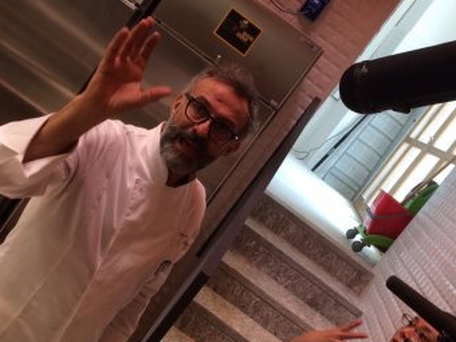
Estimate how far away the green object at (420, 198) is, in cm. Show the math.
Opposite edges: (434, 180), (408, 211)
Actual size: about 36.0 cm
Size in the image = sqrt((434 - 408)^2 + (211 - 180)^2) = 40 px
Focal length: about 540 px
Distance from the camera = focal length * actual size / size in the image = 540 * 36.0 / 40 = 486.0 cm
